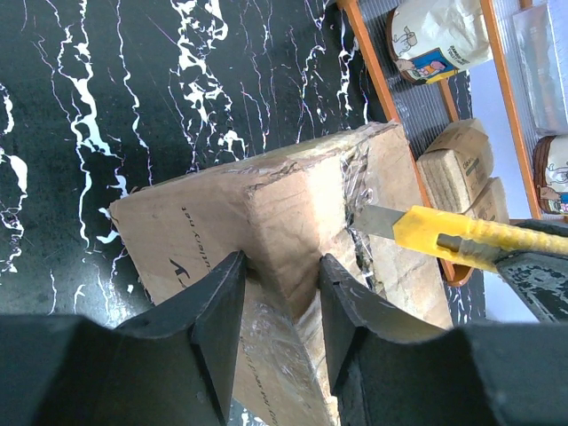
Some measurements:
How far apart, point to point, are point (137,87) and point (422,73) (cm)? Write numbers in words. Answer: Thirty-nine centimetres.
Identify the one closer to the camera: point (411,84) or point (299,245). Answer: Point (299,245).
Depth reading at point (137,87) (cm)? Write numbers in words. Answer: Thirty centimetres.
distance from point (385,277) to point (411,84) (cm)? Write numbers in words. Answer: Forty-seven centimetres.
From the camera, how far is point (422,73) (cm)? Write numbers in words. Answer: Forty-nine centimetres.
How far does point (477,43) sit from point (476,196) (cm)? Write numbers in words. Answer: Twenty-three centimetres.
Distance of point (476,196) from the lens (cm)? Write numbers in words. Answer: Fifty-five centimetres.
How far off is point (385,277) from whoever took this picture (cm)? Write numbers in words. Answer: Seventeen centimetres.
